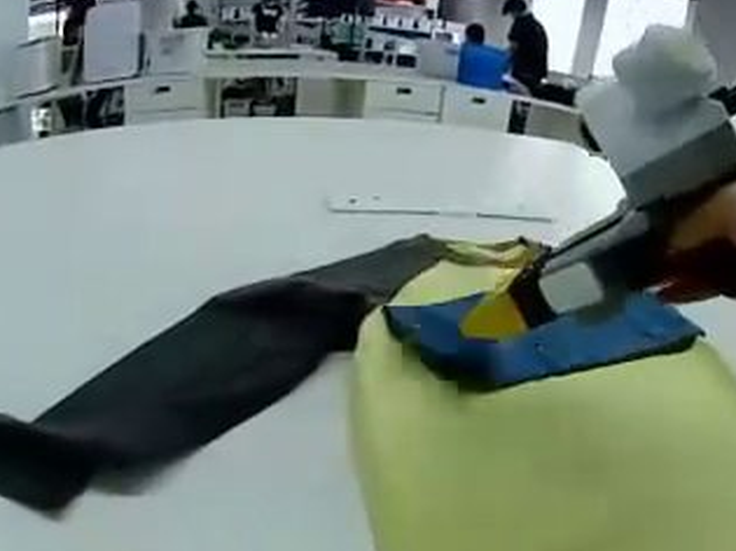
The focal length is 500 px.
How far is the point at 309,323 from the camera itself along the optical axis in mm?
339

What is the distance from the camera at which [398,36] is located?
560.8 centimetres

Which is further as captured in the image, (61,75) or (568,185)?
(61,75)

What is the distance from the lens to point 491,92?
247.9 centimetres

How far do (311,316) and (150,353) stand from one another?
115 millimetres

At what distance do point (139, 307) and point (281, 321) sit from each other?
121mm

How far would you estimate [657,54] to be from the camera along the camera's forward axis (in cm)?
17.6

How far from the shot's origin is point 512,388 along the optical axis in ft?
1.002

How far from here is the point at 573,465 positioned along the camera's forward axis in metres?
0.249

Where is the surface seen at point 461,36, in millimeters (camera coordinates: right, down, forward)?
(984, -2768, 5081)

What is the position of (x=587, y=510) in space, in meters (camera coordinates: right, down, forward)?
(0.117, 0.121, 0.221)

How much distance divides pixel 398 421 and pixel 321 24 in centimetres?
627.3

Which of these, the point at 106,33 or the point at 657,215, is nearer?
the point at 657,215

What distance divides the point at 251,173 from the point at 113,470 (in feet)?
1.671

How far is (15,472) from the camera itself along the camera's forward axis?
0.668 feet

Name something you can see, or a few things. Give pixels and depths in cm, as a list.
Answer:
- white power strip [428, 208]: 59.9 cm
- long dark grey sleeve [174, 381]: 27.9 cm
- yellow template cloth [571, 498]: 22.8 cm

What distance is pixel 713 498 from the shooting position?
0.741 ft

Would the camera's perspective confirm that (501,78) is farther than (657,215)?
Yes
